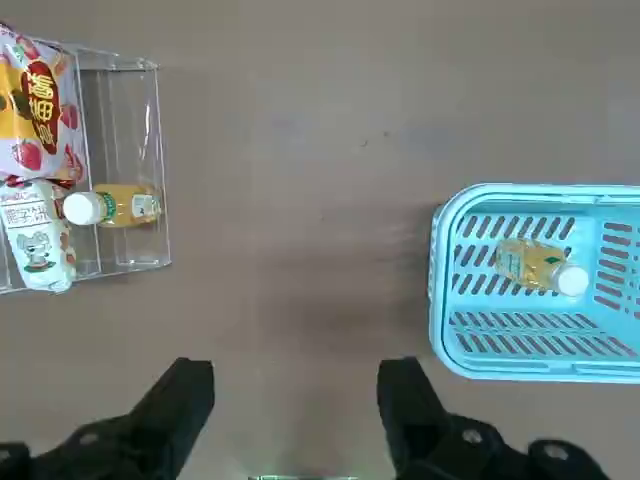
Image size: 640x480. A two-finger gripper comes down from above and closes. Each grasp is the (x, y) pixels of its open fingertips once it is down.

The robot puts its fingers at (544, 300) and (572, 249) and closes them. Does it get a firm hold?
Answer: Yes

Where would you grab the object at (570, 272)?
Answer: [[546, 297], [570, 252]]

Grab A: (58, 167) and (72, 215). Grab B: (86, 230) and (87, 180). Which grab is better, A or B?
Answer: B

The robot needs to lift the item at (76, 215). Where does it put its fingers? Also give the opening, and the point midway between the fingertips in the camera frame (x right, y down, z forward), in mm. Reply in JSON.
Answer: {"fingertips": [[94, 183], [104, 229]], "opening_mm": 60, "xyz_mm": [-286, -48, 492]}

